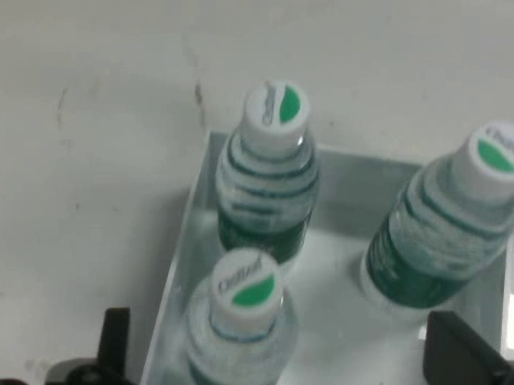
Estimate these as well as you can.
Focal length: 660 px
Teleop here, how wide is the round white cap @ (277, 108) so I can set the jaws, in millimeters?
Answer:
30
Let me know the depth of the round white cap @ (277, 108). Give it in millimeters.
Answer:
325
